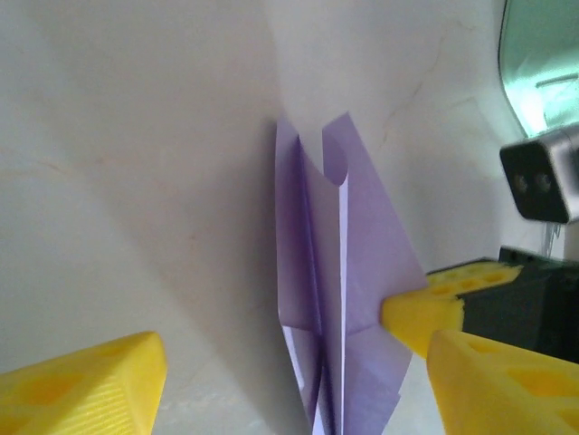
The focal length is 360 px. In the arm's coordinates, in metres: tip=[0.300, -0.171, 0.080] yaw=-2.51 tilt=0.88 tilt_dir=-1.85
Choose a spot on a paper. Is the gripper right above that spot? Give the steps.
Paper: pixel (355, 258)
Going straight down, the gripper lands at: (191, 314)
Offset right in the picture ≈ 0.073 m
Offset up in the picture ≈ 0.017 m
Picture right, in the arm's axes = (cos(yaw), sin(yaw)) = (cos(-2.51), sin(-2.51)) = (-0.807, -0.590)
Picture up, in the arm's axes = (-sin(yaw), cos(yaw)) = (0.590, -0.807)
Move = offset right × picture right + offset up × picture up = 0.073 × (-0.807, -0.590) + 0.017 × (0.590, -0.807) = (-0.049, -0.057) m
Goal = tip + move = (0.300, -0.171) + (-0.049, -0.057) = (0.251, -0.228) m
Distance to move = √((-0.049)² + (-0.057)²) = 0.075 m
Lined up (within 0.02 m)? 0.075 ≥ 0.02, so no
